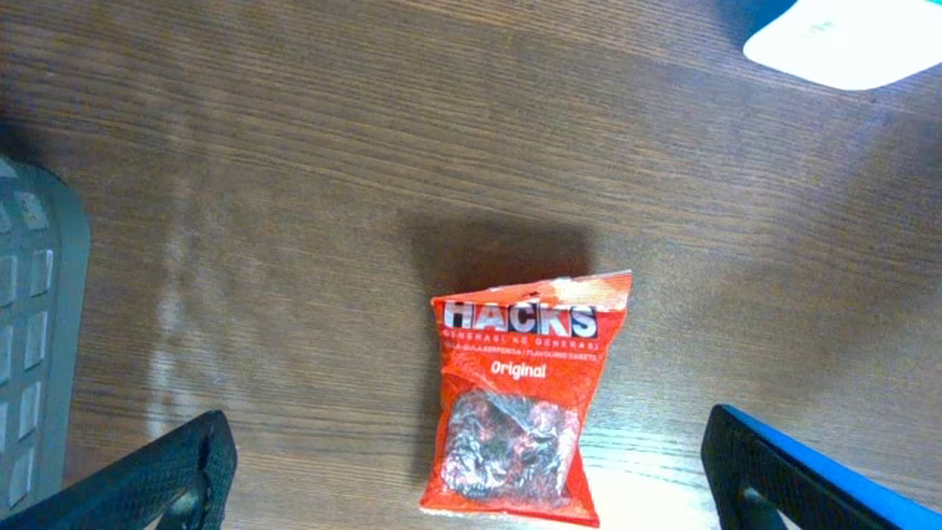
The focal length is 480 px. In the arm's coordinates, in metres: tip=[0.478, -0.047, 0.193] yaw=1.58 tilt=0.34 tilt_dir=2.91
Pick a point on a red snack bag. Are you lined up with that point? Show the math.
Red snack bag: at (524, 333)
Where the gripper would land: (443, 279)
Error right in the image ≈ 0.045 m
Error up in the image ≈ -0.026 m
Image right, in the arm's axes = (cos(yaw), sin(yaw)) = (cos(1.58), sin(1.58)) = (-0.009, 1.000)
Image up, in the arm's axes = (-sin(yaw), cos(yaw)) = (-1.000, -0.009)
Move = error right * image right + error up * image up = 0.045 * (-0.009, 1.000) + (-0.026) * (-1.000, -0.009) = (0.026, 0.045) m
Goal = tip + move = (0.478, -0.047) + (0.026, 0.045) = (0.504, -0.002) m
Distance to move = sqrt(0.026^2 + 0.045^2) = 0.052 m
Lined up (within 0.02 m)? 0.052 >= 0.02, so no
